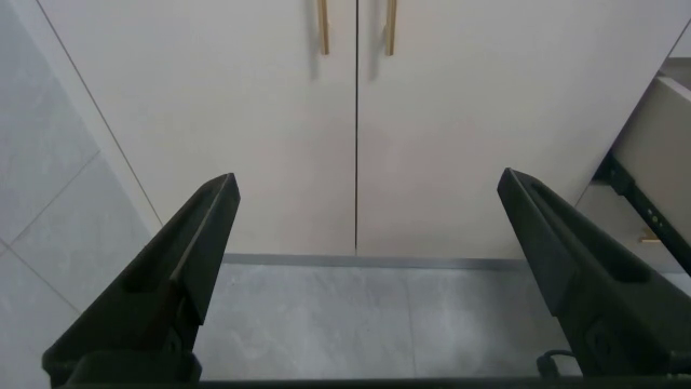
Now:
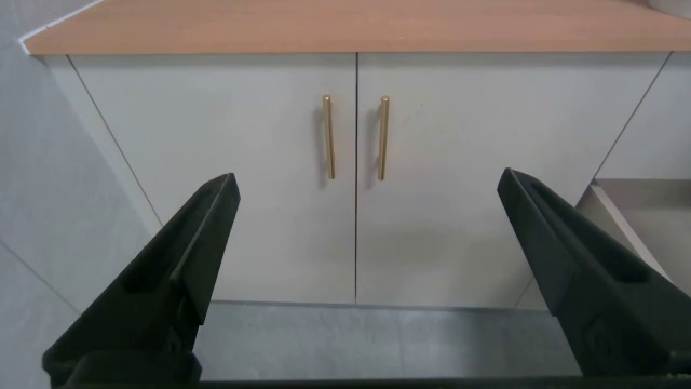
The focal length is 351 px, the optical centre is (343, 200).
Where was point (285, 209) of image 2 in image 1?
[269, 113]
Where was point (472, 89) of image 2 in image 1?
out of view
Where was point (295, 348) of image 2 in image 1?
[284, 310]
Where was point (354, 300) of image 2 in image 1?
[354, 252]
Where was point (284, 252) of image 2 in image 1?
[269, 180]
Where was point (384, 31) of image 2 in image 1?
out of view
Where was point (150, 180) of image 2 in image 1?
[99, 73]
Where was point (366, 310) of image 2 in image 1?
[368, 270]
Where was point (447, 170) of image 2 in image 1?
[475, 47]
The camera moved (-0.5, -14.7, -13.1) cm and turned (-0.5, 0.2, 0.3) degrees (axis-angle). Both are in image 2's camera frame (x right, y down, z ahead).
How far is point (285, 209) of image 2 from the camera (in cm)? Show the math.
Same point in image 1: (269, 113)
Lens distortion: small
Without the rotation = (269, 113) rotated by (0.5, -0.2, -0.3) degrees = (267, 110)
Disparity in y = 110 - 209 = -99 px
Pixels from centre = 110 - 200 = -90 px
Depth = (focal length * move down - pixels from centre * move ahead) / disparity = (351 * (-14.7) - (-90) * (-13.1)) / (-99) = (-5159.7 - 1179) / (-99) = -6338.7 / (-99) = 64.0 cm
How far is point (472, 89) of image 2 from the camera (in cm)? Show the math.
Same point in image 1: out of view, so can't triangulate
Estimated depth ≈ 46.2 cm
